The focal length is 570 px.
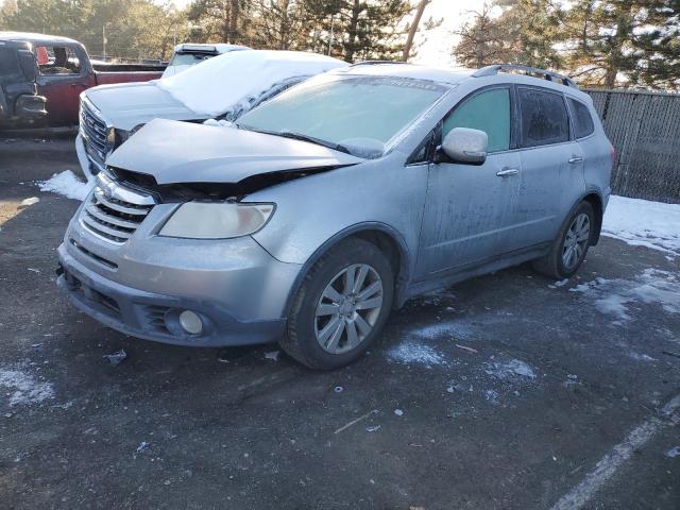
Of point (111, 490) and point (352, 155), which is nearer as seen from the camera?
point (111, 490)

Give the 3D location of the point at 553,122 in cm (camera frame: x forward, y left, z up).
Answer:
(477, -178, 111)

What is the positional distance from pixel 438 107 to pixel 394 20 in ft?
89.2

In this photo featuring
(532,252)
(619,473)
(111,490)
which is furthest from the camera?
(532,252)

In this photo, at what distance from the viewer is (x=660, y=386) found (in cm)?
358

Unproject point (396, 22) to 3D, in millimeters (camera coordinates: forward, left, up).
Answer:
(28875, -2881, 11765)

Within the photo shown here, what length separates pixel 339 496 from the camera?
2.35 meters

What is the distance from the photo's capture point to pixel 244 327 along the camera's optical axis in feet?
9.37

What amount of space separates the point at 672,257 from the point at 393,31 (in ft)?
82.1

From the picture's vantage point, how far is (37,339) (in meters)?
3.37

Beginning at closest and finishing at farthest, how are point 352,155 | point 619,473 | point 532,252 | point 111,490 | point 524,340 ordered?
point 111,490 < point 619,473 < point 352,155 < point 524,340 < point 532,252

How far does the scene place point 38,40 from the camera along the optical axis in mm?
10133

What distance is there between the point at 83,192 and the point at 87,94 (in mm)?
1180

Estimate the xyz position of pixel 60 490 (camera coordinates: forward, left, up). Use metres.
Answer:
(2.25, 1.10, -0.93)

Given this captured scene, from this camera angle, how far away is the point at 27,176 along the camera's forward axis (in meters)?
7.68

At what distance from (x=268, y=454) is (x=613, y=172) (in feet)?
33.7

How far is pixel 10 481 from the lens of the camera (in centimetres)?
227

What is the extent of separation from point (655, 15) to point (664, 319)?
36.2 feet

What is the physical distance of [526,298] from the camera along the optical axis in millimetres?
4891

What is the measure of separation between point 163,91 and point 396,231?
197 inches

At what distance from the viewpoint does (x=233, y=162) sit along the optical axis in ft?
9.48

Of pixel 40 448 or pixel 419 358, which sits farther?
pixel 419 358

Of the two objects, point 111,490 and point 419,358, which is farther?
point 419,358
